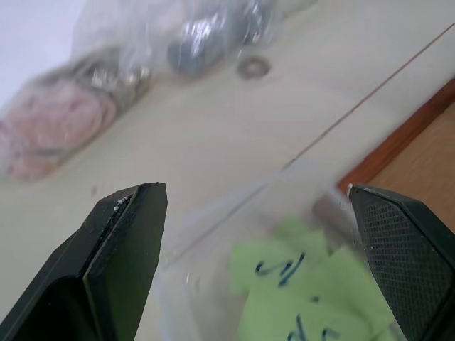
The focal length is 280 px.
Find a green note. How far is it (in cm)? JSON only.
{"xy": [272, 262], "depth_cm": 20.0}
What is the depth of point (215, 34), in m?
0.382
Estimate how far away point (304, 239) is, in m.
0.205
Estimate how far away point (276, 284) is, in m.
0.188
